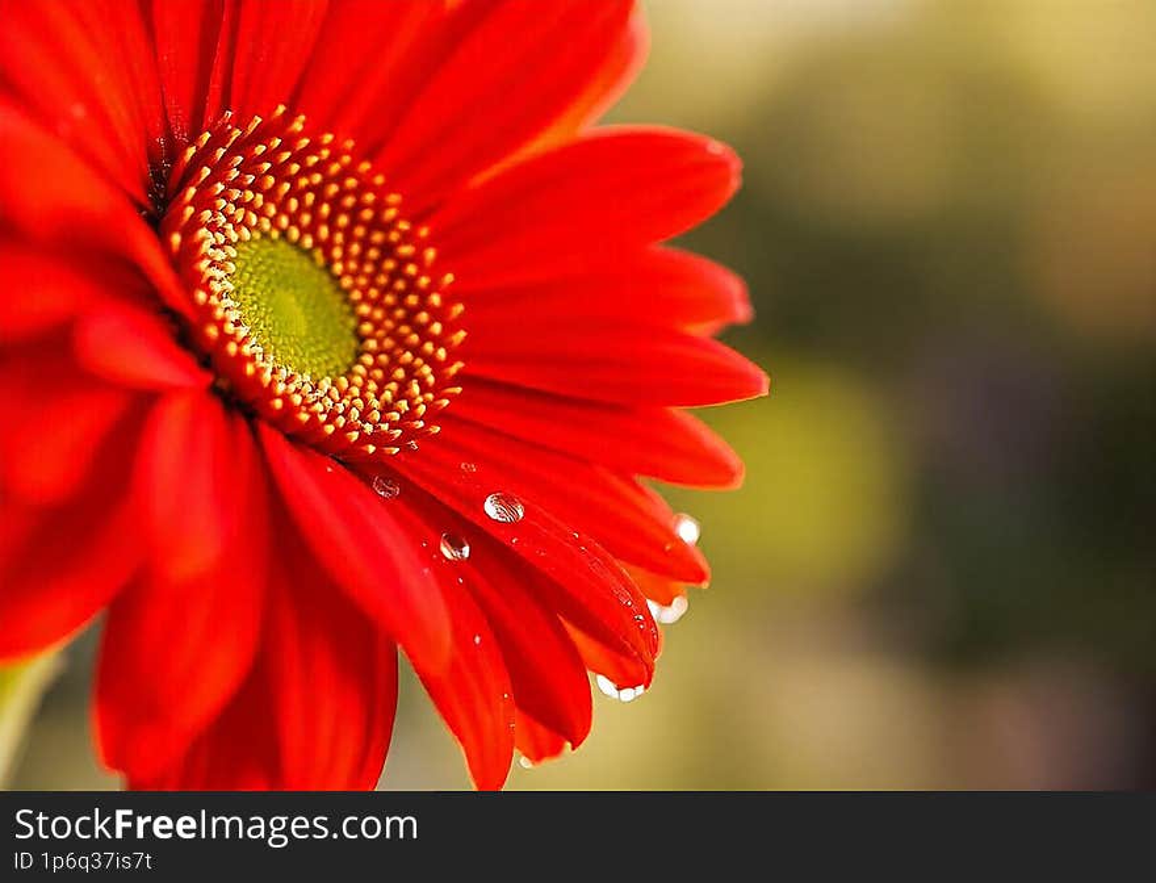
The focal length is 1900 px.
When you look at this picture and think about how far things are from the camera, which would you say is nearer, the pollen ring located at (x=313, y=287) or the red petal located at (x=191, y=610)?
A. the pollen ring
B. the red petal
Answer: B
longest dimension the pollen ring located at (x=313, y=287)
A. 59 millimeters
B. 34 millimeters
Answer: B
